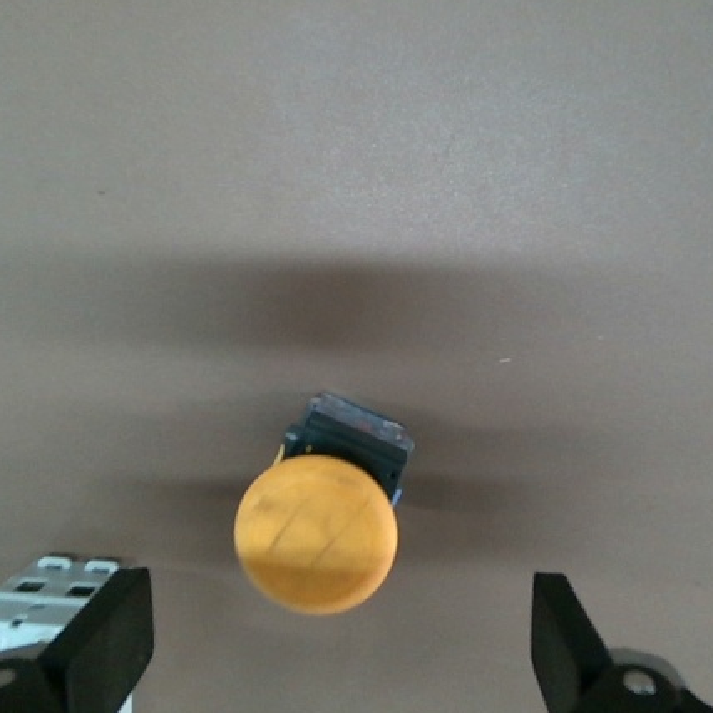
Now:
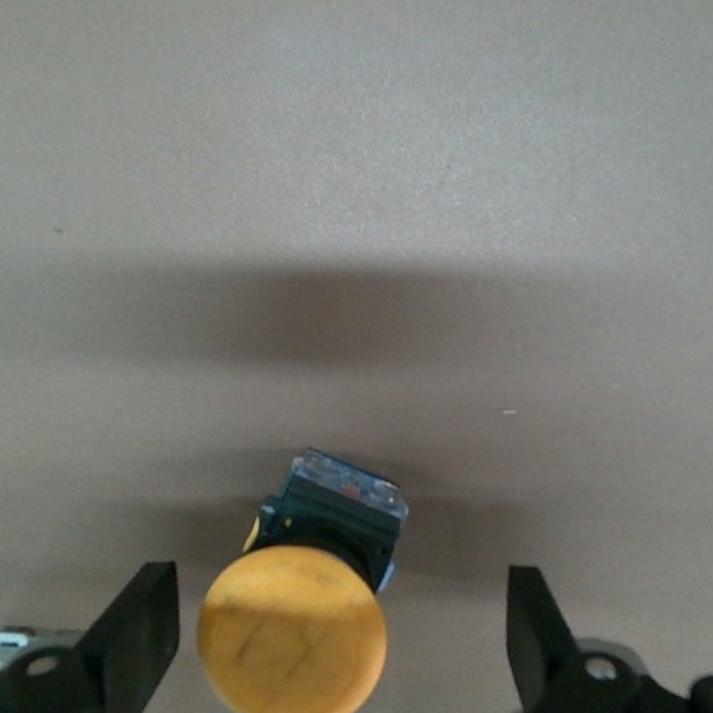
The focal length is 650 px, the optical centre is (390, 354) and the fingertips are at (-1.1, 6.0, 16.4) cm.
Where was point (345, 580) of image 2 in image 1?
[363, 483]
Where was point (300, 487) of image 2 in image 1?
[318, 420]
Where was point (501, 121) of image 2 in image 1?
[500, 96]
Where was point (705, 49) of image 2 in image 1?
[683, 32]
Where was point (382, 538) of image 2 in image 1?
[391, 464]
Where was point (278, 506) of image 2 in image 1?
[300, 433]
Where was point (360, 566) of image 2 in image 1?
[375, 478]
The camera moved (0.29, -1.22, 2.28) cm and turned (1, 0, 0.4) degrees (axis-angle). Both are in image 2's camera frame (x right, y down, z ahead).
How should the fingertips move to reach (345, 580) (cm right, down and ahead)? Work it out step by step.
Match in image 1: (363, 483)
Lens distortion: small
With the camera's turn undone = (363, 483) rotated by (-1, 0, -0.4) degrees = (364, 495)
Shift in y = 495 - 580 = -85 px
Pixels from centre = 495 - 354 = 141 px
Depth = (focal length * move down - pixels from centre * move ahead) / shift = (650 * (-1.22) - 141 * 2.28) / (-85) = (-793 - 321.48) / (-85) = -1114.48 / (-85) = 13.1 cm
Right of the camera = (x - centre x) * depth / focal length = (345 - 390) * 13.1 / 650 = -0.9 cm
Down from the camera = (y - centre y) * depth / focal length = (580 - 354) * 13.1 / 650 = 4.6 cm
Offset = (right, down, depth) - fingertips = (-0.9, 4.6, 13.1) - (-1.1, 6.0, 16.4) = (0.2, -1.4, -3.3) cm
Between the fingers? maybe
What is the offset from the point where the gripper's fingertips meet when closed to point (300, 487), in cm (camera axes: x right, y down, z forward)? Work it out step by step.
Match in image 1: (318, 420)
Lens distortion: small
With the camera's turn undone = (318, 420) rotated by (-1, 0, -0.4) degrees = (318, 432)
Shift in y = 432 - 487 = -55 px
Pixels from centre = 432 - 354 = 78 px
Depth = (focal length * move down - pixels from centre * move ahead) / shift = (650 * (-1.22) - 78 * 2.28) / (-55) = (-793 - 177.84) / (-55) = -970.84 / (-55) = 17.7 cm
Right of the camera = (x - centre x) * depth / focal length = (300 - 390) * 17.7 / 650 = -2.5 cm
Down from the camera = (y - centre y) * depth / focal length = (487 - 354) * 17.7 / 650 = 3.6 cm
Offset = (right, down, depth) - fingertips = (-2.5, 3.6, 17.7) - (-1.1, 6.0, 16.4) = (-1.4, -2.4, 1.3) cm
Between the fingers? no
